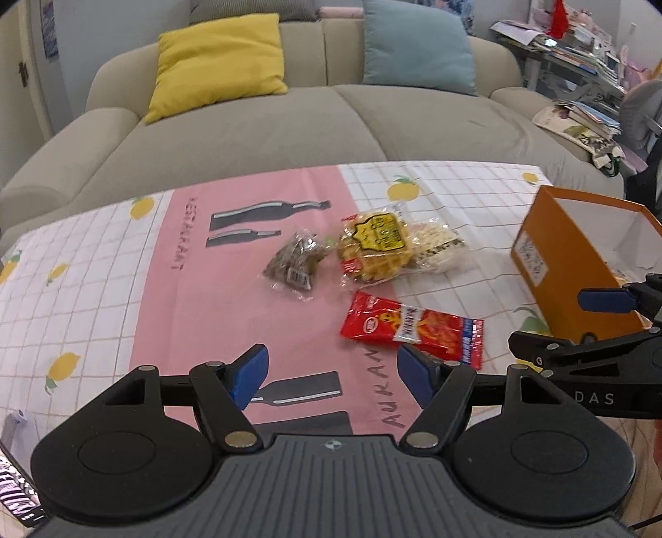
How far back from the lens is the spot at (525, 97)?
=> roughly 38.5 in
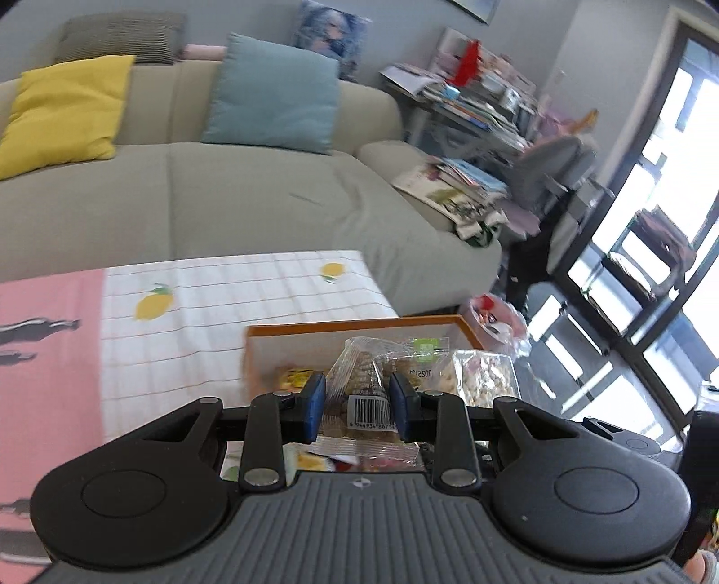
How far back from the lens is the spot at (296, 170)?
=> roughly 35.5 in
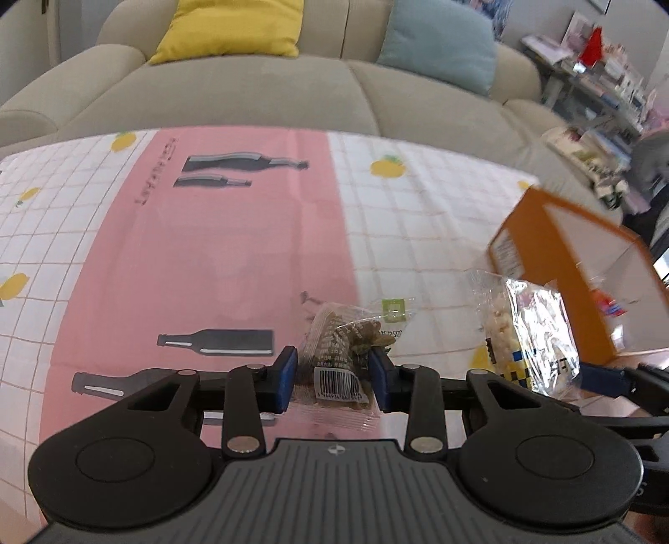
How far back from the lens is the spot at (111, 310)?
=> roughly 9.1 in
